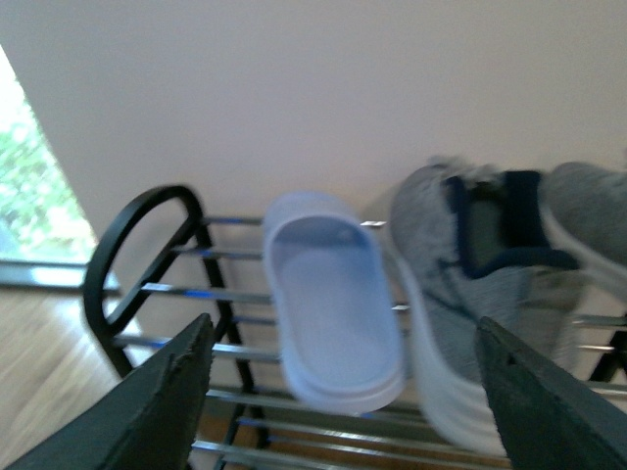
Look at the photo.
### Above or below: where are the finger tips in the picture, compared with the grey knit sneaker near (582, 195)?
below

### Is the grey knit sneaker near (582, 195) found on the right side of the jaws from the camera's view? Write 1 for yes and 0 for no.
1

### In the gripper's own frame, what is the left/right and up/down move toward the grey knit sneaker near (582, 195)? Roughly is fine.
213 millimetres right; 59 millimetres down

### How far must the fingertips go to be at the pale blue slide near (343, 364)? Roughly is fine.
157 millimetres

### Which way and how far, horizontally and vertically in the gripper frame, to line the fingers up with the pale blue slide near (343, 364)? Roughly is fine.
10 millimetres right; 123 millimetres down

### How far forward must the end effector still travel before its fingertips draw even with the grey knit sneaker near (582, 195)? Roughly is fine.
220 millimetres

